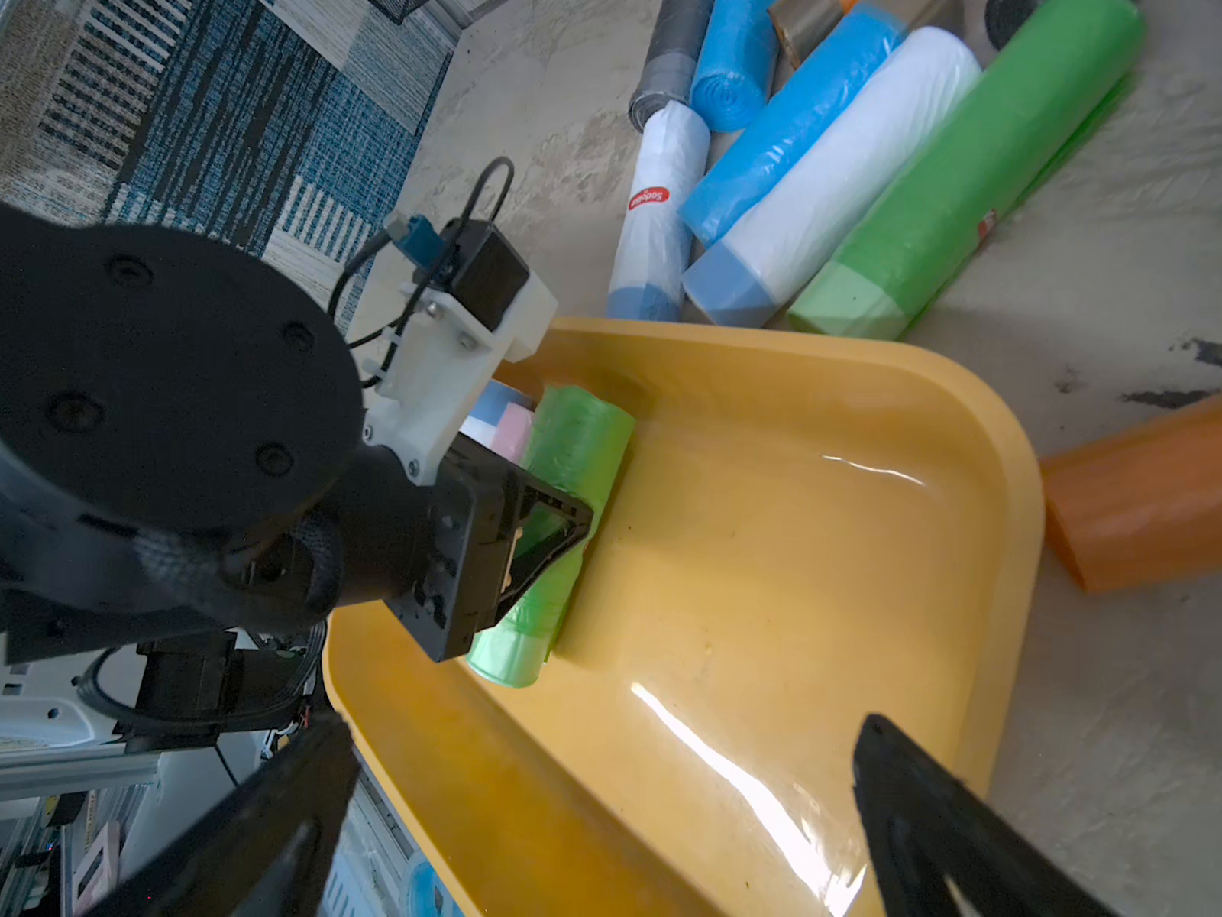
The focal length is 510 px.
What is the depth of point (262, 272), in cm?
10.7
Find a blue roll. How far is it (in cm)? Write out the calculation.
Position in the image: (741, 46)
Edges: (699, 56), (773, 73)
Apparent span = sqrt((773 - 699)**2 + (73 - 56)**2) = 76 px
Real span ~ 4.6 cm
Distance from the camera = focal length * real span / apparent span = 510 * 4.6 / 76 = 30.9 cm
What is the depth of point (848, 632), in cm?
21.9
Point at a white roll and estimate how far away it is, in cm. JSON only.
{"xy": [654, 246], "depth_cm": 30.6}
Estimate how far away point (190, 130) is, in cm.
59.2
